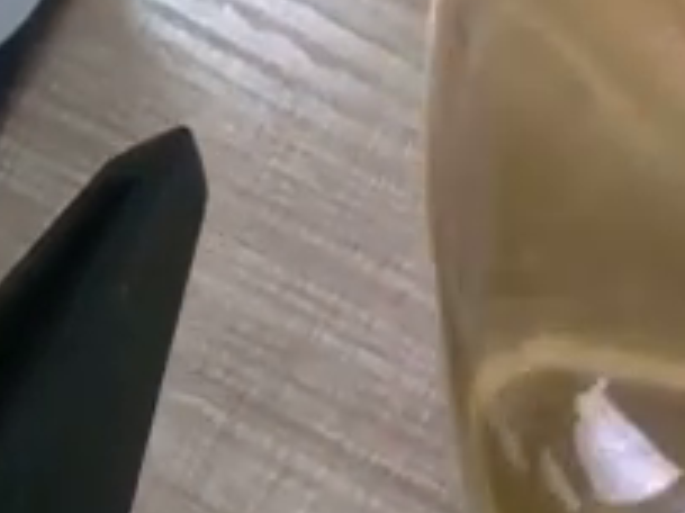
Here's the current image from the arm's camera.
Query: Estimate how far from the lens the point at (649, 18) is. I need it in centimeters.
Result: 19.4 cm
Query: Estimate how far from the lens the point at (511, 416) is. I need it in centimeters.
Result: 18.5 cm
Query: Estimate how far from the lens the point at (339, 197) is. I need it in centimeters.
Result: 20.2 cm
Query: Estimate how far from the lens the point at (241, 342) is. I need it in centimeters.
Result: 20.0 cm
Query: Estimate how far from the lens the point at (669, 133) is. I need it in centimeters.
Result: 18.9 cm
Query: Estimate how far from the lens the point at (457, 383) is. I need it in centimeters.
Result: 19.0 cm
